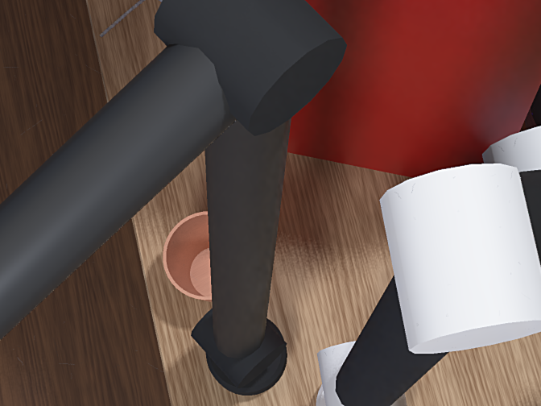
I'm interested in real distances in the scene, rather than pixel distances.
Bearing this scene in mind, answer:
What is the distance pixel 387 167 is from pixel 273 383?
0.243 m

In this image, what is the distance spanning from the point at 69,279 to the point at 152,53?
0.746 metres

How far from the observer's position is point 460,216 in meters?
0.499

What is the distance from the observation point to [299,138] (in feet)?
3.774

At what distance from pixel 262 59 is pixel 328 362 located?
49.5cm

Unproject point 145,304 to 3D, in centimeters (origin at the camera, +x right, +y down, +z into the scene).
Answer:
(-20.0, 16.3, 188.6)

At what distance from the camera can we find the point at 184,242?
3.733ft

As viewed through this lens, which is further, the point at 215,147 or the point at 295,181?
the point at 295,181

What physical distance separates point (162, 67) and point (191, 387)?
68.2cm

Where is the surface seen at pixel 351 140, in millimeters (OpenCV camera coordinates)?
(77, -59, 1121)

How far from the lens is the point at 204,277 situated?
1.172 metres

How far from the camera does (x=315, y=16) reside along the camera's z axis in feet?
1.655

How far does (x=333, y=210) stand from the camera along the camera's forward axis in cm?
118.6

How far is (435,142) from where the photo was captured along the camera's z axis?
1.070 m

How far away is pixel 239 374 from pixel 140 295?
2.920 ft

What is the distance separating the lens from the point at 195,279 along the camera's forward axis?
1.172 m

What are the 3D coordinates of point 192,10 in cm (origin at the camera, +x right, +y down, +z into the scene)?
(-3.3, -8.1, 50.0)

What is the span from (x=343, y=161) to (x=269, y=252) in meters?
0.440

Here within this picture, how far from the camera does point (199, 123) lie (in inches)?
20.01
